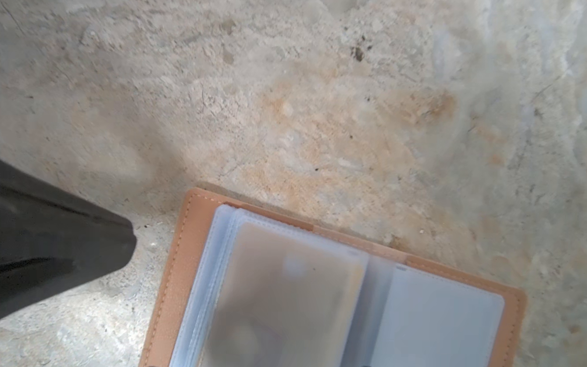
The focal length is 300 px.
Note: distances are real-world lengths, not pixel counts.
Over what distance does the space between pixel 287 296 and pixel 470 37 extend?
141 mm

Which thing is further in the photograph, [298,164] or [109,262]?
[298,164]

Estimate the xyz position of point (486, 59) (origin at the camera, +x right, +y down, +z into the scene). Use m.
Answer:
(0.088, -0.053, 0.159)

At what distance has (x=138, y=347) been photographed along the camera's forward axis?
0.386 ft

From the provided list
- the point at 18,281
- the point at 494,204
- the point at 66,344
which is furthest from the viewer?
the point at 494,204

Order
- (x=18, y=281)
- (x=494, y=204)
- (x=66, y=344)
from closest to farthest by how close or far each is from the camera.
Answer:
(x=18, y=281) → (x=66, y=344) → (x=494, y=204)

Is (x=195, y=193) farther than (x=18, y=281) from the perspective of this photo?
Yes

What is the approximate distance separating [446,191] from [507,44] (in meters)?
0.071

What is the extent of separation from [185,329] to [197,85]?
101 mm

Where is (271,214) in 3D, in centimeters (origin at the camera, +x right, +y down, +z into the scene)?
(-1.1, 1.4, 13.4)

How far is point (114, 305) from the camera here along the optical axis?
11.8 centimetres

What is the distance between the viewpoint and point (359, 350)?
0.126 metres

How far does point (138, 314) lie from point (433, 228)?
0.140m

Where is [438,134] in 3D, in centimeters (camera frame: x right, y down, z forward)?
(6.6, -2.0, 15.2)

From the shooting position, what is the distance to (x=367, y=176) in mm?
144

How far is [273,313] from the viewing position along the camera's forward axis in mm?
119

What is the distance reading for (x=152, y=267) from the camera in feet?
0.402

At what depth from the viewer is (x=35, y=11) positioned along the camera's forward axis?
0.125m

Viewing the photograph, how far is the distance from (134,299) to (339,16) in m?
0.153

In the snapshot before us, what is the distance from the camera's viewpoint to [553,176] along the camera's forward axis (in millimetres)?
160

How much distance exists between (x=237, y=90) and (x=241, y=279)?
79 mm

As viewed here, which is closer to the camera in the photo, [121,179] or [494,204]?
[121,179]

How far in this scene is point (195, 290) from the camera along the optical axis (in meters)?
0.118
